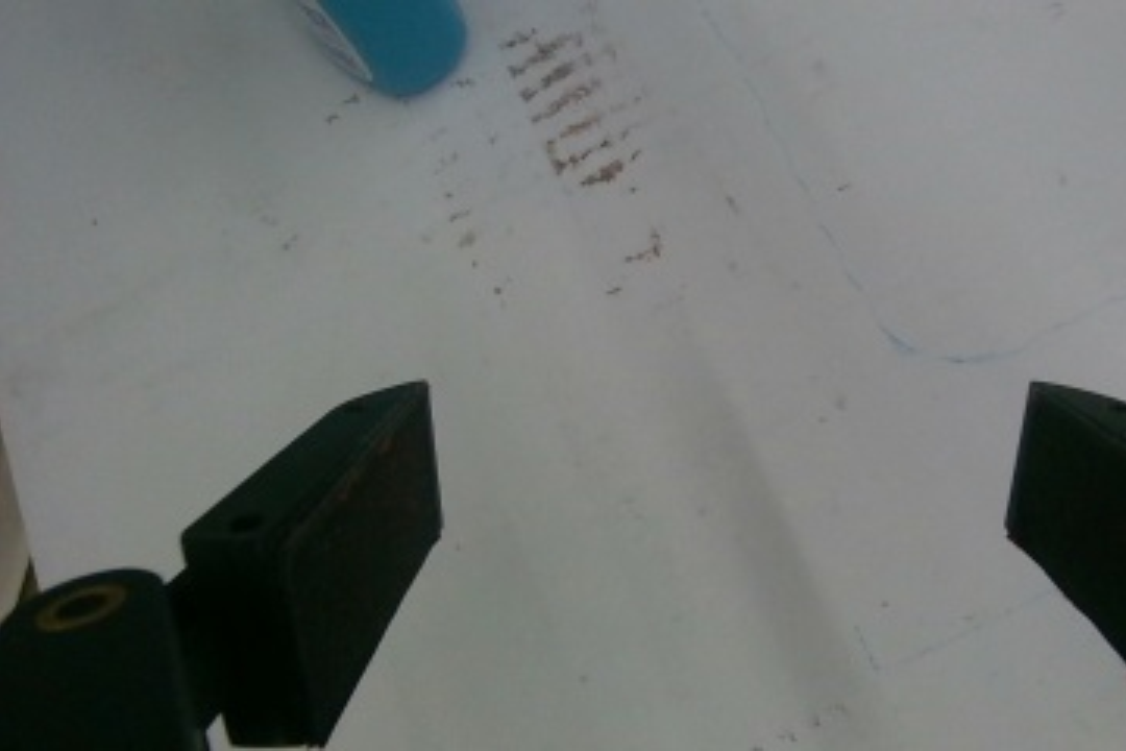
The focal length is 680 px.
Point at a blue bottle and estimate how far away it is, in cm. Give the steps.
Pixel: (395, 39)
Edges: (326, 48), (461, 48)
Size in pixels = 461 - 326 = 135 px
Actual size ≈ 4.5 cm
Distance = focal length × actual size / size in pixels = 680 × 4.5 / 135 = 22.7 cm
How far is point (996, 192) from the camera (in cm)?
23.5
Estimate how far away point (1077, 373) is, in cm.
22.2
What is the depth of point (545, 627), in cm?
22.0
